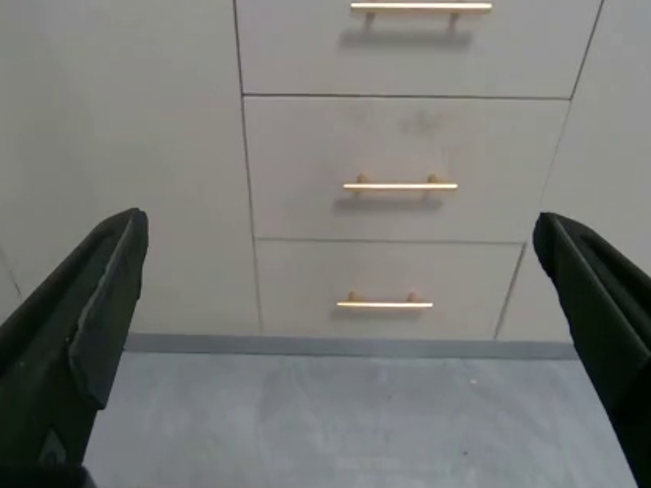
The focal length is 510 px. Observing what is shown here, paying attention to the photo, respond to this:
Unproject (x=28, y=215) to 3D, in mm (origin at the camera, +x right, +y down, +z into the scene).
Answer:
(-431, -42, 721)

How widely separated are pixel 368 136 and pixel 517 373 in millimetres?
561

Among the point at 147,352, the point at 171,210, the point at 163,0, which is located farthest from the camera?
the point at 147,352

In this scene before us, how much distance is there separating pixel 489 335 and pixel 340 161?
410mm

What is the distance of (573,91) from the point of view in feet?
2.00

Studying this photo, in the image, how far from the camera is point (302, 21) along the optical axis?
0.55 meters

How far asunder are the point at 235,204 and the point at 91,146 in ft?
0.66

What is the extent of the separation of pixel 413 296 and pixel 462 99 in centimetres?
31.8

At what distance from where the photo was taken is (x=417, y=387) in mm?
913

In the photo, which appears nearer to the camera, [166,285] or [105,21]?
[105,21]

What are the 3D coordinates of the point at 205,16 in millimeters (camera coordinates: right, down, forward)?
(-131, -247, 545)

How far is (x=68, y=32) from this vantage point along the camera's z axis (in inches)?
21.97

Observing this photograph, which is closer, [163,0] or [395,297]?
[163,0]

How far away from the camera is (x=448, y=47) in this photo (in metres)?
0.57

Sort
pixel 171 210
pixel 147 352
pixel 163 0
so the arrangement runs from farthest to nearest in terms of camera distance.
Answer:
pixel 147 352 > pixel 171 210 > pixel 163 0

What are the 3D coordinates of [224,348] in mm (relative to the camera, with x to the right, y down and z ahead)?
(-194, 198, 964)

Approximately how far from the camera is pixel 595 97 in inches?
24.17

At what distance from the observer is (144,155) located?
655mm

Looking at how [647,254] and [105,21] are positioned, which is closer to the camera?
[105,21]

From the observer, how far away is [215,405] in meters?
0.88

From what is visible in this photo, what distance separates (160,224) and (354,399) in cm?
44.5

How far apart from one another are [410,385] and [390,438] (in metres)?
0.11

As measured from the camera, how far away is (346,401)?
34.96 inches
